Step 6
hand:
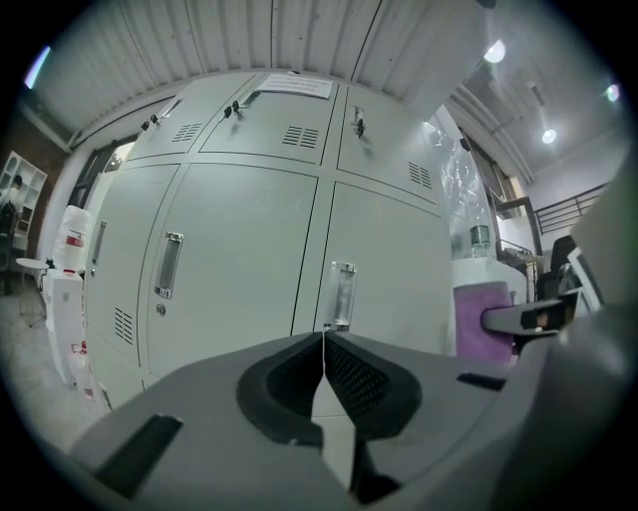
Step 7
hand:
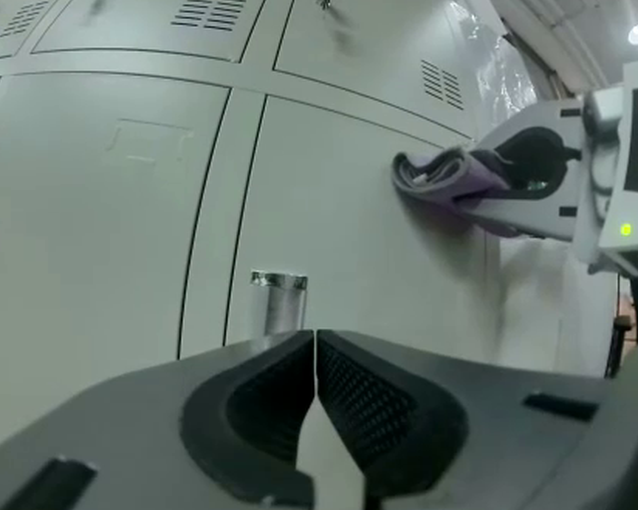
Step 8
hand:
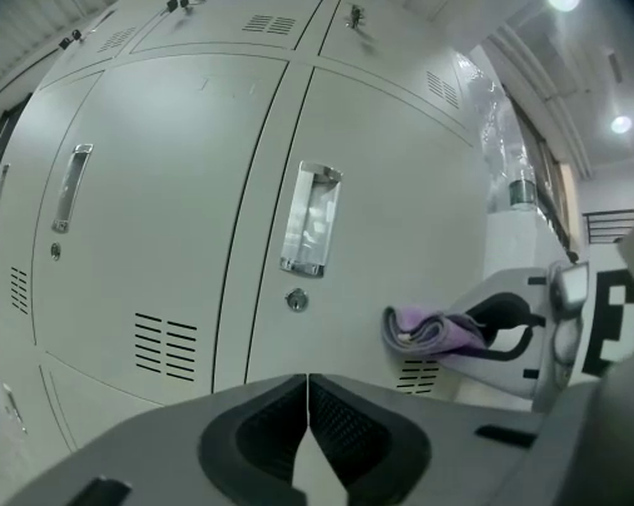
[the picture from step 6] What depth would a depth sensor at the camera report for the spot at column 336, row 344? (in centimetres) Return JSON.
{"estimate_cm": 9.1}
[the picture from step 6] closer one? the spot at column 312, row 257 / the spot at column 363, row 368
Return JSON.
{"estimate": "spot at column 363, row 368"}
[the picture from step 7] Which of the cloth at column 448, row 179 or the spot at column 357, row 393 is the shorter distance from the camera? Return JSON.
{"estimate": "spot at column 357, row 393"}
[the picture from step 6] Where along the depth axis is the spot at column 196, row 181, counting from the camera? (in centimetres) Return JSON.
{"estimate_cm": 21.4}
